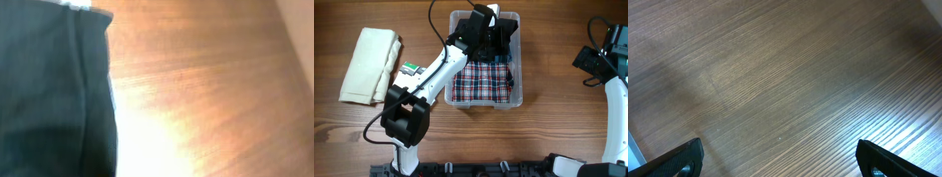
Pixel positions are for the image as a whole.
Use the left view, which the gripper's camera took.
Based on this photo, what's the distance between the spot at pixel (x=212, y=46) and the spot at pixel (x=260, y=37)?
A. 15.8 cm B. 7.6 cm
A. 15.8 cm
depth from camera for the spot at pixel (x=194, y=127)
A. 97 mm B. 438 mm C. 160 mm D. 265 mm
B. 438 mm
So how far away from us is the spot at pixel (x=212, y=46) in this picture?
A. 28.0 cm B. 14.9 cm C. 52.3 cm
C. 52.3 cm
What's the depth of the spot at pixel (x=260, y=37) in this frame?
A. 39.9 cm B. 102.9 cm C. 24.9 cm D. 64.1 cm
D. 64.1 cm
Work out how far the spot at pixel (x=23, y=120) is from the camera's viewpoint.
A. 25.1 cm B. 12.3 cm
A. 25.1 cm
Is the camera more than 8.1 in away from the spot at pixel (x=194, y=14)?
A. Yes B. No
A. Yes
